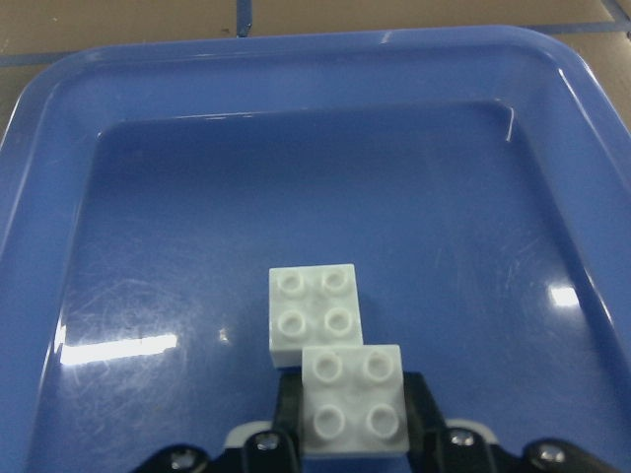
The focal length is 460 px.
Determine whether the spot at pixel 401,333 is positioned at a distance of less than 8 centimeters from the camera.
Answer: no
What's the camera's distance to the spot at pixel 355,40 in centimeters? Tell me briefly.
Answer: Roughly 22.7 centimeters.
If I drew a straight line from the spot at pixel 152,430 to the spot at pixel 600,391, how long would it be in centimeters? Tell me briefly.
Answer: Straight line: 16.1 centimeters.
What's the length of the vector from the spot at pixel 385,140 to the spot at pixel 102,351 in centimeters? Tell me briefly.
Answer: About 15.9 centimeters, straight-line.
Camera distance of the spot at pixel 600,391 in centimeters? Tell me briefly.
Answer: Roughly 16.6 centimeters from the viewpoint.
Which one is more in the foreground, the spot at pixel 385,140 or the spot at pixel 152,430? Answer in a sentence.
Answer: The nearer one is the spot at pixel 152,430.
